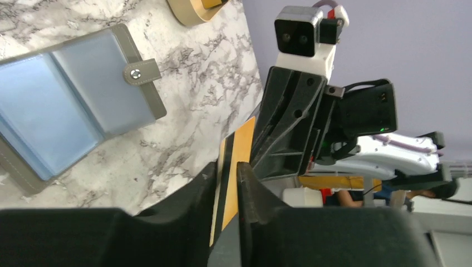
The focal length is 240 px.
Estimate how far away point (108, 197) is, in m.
0.272
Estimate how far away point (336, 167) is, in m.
0.486
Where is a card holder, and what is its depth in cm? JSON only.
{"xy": [79, 95], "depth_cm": 23.5}
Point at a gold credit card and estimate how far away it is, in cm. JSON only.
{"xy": [236, 144], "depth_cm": 15.9}
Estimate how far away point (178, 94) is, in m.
0.390
